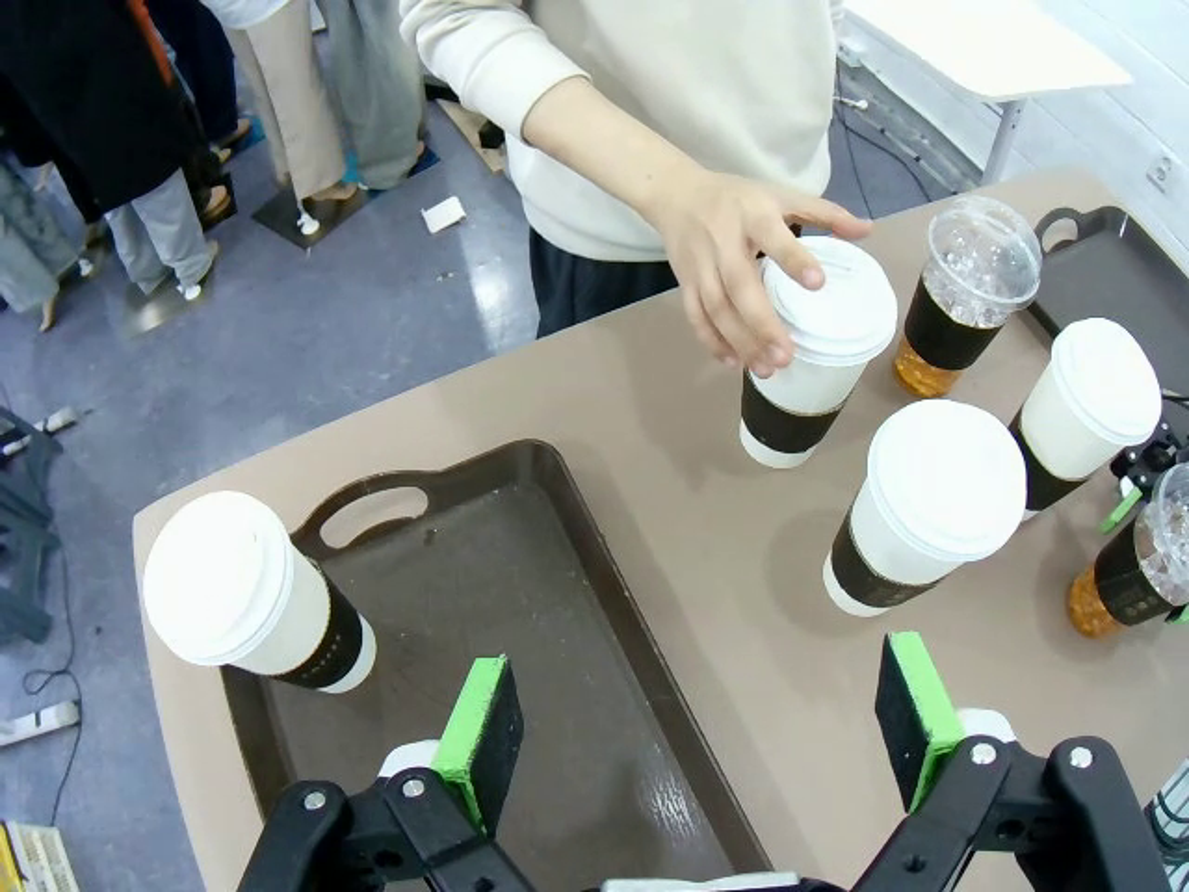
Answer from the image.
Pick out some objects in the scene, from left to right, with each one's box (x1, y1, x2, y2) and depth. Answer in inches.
1. white power strip: [0, 407, 80, 457], 63.1 in
2. dark brown tray: [223, 440, 769, 892], 15.7 in
3. white table: [847, 0, 1131, 184], 33.4 in
4. clear plastic cup: [894, 195, 1042, 398], 15.4 in
5. black tray: [1031, 206, 1189, 394], 23.0 in
6. clear plastic cup: [1066, 465, 1189, 637], 12.9 in

